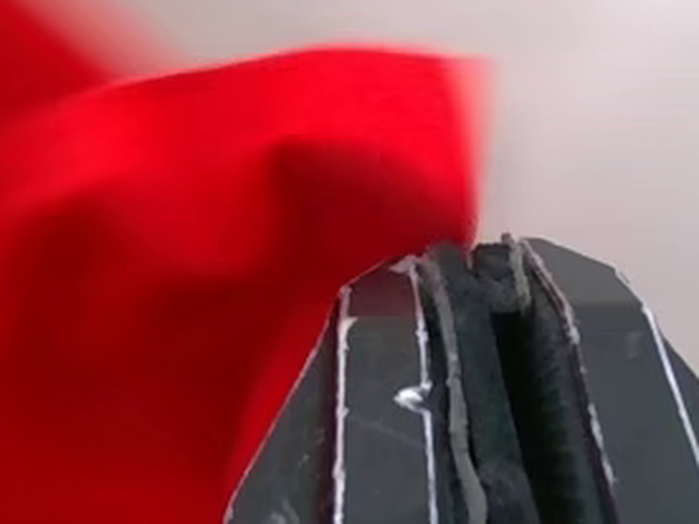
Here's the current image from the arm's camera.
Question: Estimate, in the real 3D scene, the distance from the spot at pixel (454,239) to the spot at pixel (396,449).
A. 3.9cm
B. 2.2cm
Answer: A.

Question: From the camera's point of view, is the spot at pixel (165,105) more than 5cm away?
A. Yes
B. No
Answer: A.

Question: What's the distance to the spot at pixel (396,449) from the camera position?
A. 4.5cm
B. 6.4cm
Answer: B.

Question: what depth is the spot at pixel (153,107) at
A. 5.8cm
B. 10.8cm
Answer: B.

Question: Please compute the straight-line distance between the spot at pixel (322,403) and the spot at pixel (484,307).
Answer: 1.7cm

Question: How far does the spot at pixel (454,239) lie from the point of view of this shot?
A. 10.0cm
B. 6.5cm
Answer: A.

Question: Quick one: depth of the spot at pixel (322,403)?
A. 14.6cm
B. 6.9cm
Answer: B.

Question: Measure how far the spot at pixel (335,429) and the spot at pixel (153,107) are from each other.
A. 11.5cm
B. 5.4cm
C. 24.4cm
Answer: B.

